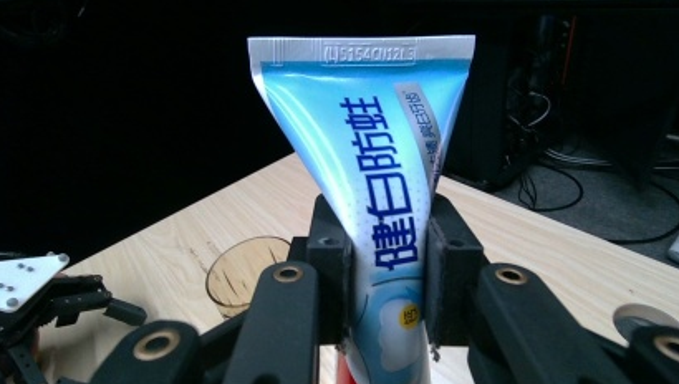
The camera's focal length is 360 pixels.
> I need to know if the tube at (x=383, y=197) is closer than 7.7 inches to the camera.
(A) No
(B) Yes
B
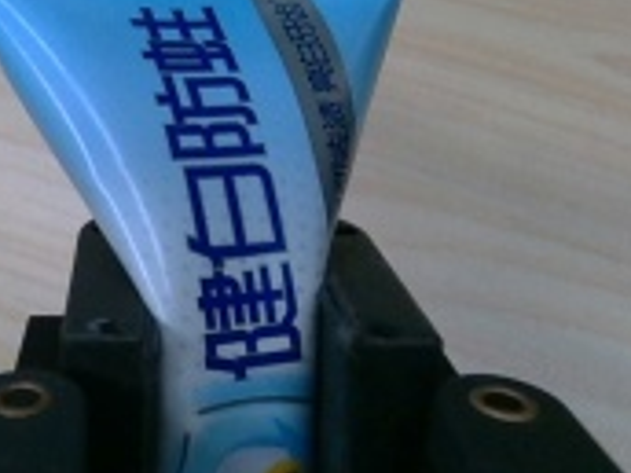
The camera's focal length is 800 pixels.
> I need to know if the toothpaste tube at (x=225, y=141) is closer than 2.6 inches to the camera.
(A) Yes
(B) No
B
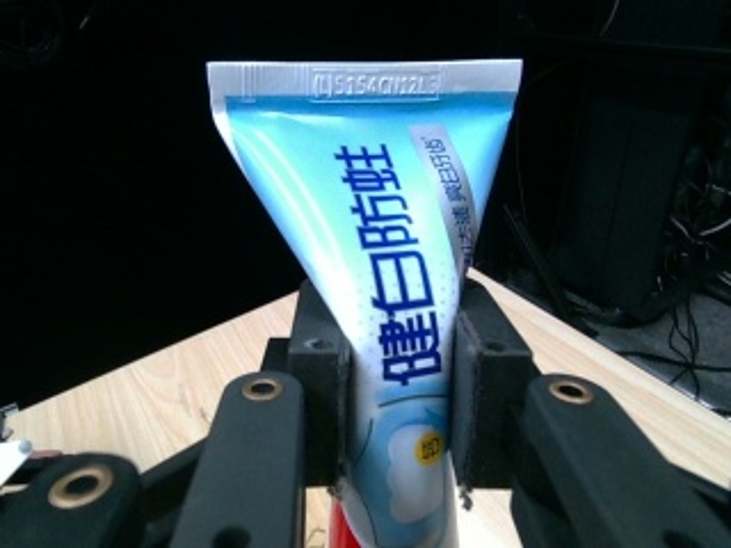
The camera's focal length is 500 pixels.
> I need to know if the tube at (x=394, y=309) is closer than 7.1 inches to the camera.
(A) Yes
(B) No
A
